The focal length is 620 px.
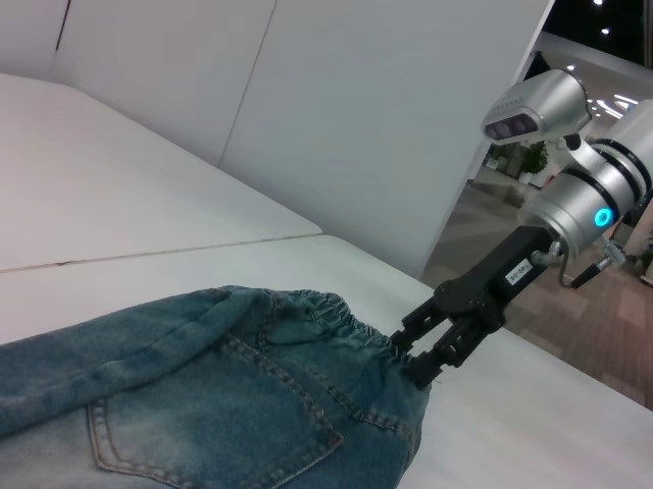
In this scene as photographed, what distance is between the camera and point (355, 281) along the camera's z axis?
0.75 m

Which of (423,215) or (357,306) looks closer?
(357,306)

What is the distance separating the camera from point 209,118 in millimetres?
1062

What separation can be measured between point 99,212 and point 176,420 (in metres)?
0.34

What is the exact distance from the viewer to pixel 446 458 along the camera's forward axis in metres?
0.45

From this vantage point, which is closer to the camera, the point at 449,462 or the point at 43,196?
the point at 449,462

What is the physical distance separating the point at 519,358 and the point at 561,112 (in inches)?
13.18

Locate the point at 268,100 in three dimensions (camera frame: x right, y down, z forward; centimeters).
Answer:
(-8.3, -24.0, 101.2)

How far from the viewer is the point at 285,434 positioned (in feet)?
1.23

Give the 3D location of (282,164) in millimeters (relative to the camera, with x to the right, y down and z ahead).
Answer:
(-61, -136, 1008)

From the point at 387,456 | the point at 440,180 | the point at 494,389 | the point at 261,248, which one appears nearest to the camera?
the point at 387,456

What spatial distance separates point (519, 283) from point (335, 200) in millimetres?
519

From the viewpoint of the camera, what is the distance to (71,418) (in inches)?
12.61

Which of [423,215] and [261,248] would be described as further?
[423,215]

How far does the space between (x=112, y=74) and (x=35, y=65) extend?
0.472 feet

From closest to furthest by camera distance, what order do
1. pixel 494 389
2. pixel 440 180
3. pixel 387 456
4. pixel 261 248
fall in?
pixel 387 456
pixel 494 389
pixel 261 248
pixel 440 180

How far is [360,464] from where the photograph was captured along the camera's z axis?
380mm

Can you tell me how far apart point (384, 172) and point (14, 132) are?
0.50 m

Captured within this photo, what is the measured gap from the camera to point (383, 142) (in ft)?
3.06

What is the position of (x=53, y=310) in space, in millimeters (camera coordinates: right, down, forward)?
(-183, 43, 431)

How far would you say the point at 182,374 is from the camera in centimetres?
39.0

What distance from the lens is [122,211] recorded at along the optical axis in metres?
0.66

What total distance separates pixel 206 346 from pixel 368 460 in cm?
13.2
